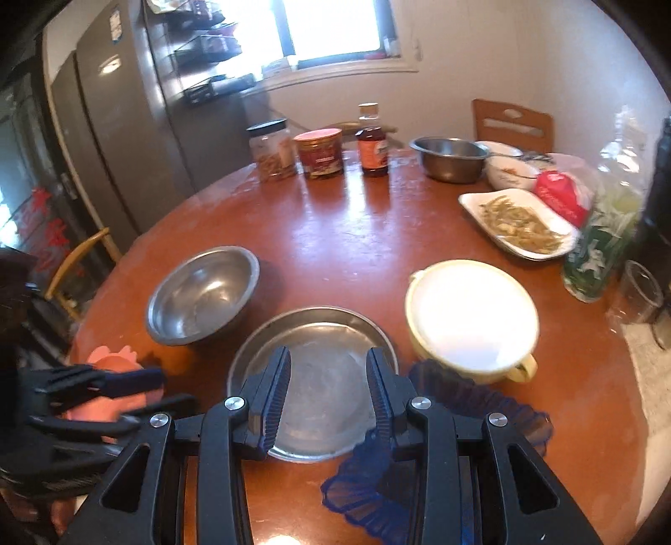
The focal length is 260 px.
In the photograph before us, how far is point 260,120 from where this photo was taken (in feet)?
3.893

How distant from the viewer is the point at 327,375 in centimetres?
21.0

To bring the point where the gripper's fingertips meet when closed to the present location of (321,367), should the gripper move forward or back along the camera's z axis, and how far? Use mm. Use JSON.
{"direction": "forward", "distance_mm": 87}

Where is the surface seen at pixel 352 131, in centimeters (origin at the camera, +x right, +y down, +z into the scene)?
(10.3, -75.0, 109.1)

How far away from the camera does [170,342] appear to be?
206 millimetres

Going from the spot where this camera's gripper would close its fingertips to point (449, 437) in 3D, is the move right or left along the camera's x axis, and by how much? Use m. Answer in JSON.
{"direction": "right", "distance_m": 0.033}

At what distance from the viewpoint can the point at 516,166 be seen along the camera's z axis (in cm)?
36.2

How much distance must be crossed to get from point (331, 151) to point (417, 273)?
1.128 feet

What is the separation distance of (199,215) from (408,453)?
58.3 cm

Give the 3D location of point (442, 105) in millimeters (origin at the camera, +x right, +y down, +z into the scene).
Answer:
(549, -895, 963)

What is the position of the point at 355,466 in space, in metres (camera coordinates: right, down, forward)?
(0.014, 0.106, 0.126)

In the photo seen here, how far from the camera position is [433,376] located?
0.155 metres

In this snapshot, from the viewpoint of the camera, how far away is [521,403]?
156mm

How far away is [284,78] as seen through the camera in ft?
3.302

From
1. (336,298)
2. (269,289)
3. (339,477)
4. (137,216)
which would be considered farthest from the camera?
(137,216)

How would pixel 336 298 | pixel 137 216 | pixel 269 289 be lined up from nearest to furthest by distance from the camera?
pixel 336 298 < pixel 269 289 < pixel 137 216

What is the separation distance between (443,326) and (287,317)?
0.451ft

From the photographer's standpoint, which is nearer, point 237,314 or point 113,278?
point 237,314

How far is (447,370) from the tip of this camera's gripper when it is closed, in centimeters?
8.3

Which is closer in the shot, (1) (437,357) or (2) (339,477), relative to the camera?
(2) (339,477)

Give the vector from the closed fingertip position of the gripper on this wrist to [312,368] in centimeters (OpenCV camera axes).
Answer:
(-1.8, 3.5, 8.8)

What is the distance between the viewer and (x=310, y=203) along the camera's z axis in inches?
17.42

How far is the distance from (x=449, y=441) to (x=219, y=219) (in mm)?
515

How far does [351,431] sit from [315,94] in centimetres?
141.1

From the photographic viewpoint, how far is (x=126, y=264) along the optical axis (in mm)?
428

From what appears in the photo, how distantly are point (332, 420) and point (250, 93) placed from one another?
153.2 cm
